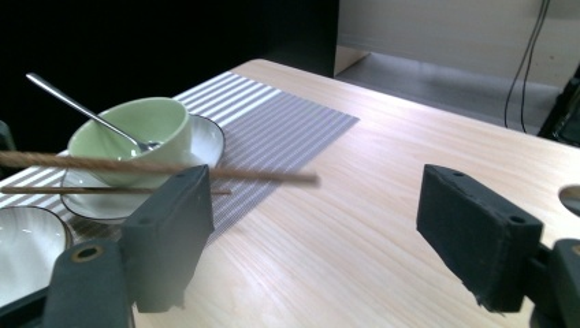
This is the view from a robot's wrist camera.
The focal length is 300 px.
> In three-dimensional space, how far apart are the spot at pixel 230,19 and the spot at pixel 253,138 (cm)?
~129.1cm
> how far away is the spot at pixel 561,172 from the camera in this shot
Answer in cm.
~30.0cm
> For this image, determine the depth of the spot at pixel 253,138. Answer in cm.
~40.1cm
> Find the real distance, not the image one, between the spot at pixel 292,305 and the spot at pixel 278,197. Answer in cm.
~11.4cm
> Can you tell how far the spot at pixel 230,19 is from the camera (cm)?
~147.1cm
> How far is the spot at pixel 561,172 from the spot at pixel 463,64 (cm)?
~122.5cm
